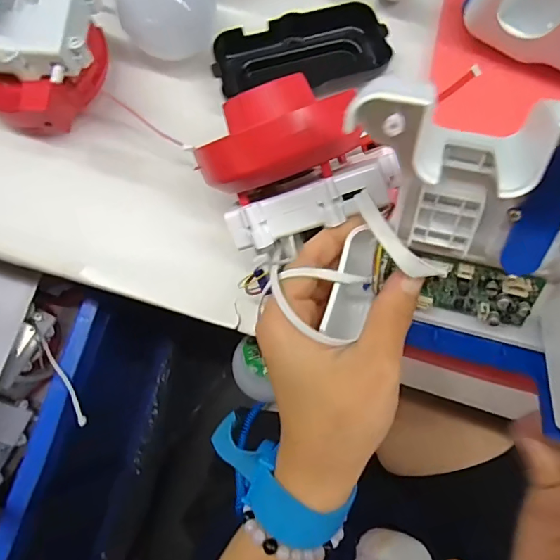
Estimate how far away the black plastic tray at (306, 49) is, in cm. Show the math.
Edge pixels: (212, 70), (387, 41)
Actual size ≈ 11.8 cm
Size in pixels = √((387 - 212)² + (70 - 41)²) = 177 px
Focal length ≈ 450 px
Distance = focal length × actual size / size in pixels = 450 × 11.8 / 177 = 30.0 cm
